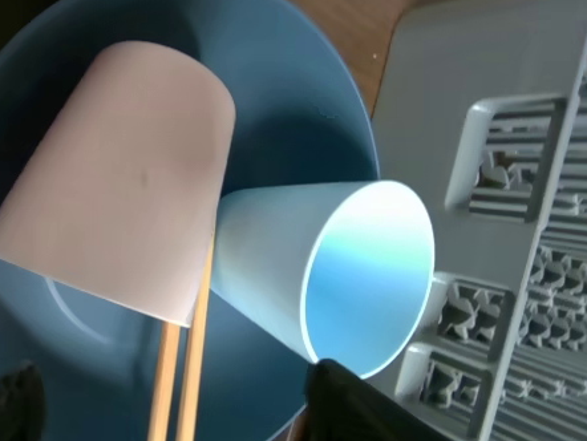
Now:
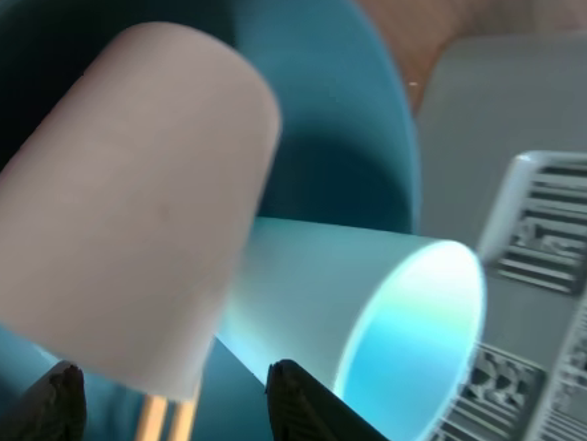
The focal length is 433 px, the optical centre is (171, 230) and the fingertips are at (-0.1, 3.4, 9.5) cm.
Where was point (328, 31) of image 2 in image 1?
[271, 27]
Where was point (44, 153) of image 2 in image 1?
[51, 153]
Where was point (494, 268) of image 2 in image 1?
[463, 210]
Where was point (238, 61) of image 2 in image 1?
[192, 63]
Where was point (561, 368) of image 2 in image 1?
[526, 287]
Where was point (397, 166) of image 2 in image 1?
[353, 130]
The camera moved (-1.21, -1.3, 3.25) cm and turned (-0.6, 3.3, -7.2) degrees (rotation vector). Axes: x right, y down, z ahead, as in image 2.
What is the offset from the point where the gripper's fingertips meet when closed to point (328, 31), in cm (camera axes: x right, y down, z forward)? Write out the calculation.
In image 1: (271, 27)
Lens distortion: small
Without the rotation = (271, 27) rotated by (0.6, -3.3, 7.2) degrees = (270, 37)
Parallax in x = 270 - 328 = -58 px
Pixels from centre = 270 - 171 = 99 px
Depth = (focal length * move right - pixels from centre * move ahead) / parallax = (433 * (-1.21) - 99 * 3.25) / (-58) = (-523.93 - 321.75) / (-58) = -845.68 / (-58) = 14.6 cm
Right of the camera = (x - centre x) * depth / focal length = (328 - 171) * 14.6 / 433 = 5.3 cm
Down from the camera = (y - centre y) * depth / focal length = (31 - 230) * 14.6 / 433 = -6.7 cm
Offset = (right, down, depth) - fingertips = (5.3, -6.7, 14.6) - (-0.1, 3.4, 9.5) = (5.4, -10.1, 5.1) cm
If I closed now, would that point be between the fingertips? no
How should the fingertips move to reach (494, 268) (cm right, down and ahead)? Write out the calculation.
In image 1: (463, 210)
Lens distortion: small
Without the rotation = (463, 210) rotated by (0.6, -3.3, 7.2) degrees = (429, 240)
Parallax in x = 429 - 494 = -65 px
Pixels from centre = 429 - 171 = 258 px
Depth = (focal length * move right - pixels from centre * move ahead) / parallax = (433 * (-1.21) - 258 * 3.25) / (-65) = (-523.93 - 838.5) / (-65) = -1362.43 / (-65) = 21.0 cm
Right of the camera: about 15.9 cm
Down from the camera: about 1.9 cm
Offset = (right, down, depth) - fingertips = (15.9, 1.9, 21.0) - (-0.1, 3.4, 9.5) = (16.0, -1.5, 11.5) cm
If I closed now, would that point be between the fingertips? no
